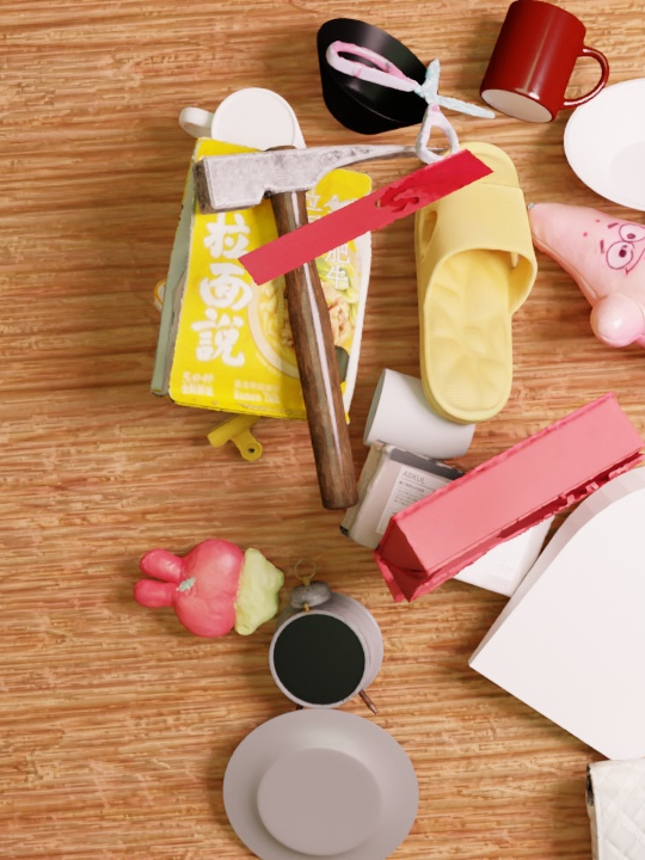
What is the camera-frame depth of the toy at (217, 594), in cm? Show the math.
Edges: (133, 588), (282, 587)
True span parallel to the image plane ≈ 13.6 cm
Span in the image = √((282 - 133)² + (588 - 587)²) = 149 px
Focal length ≈ 1100 px
Distance from the camera = focal length · true span / span in the image = 1100 · 13.6 / 149 = 100.4 cm
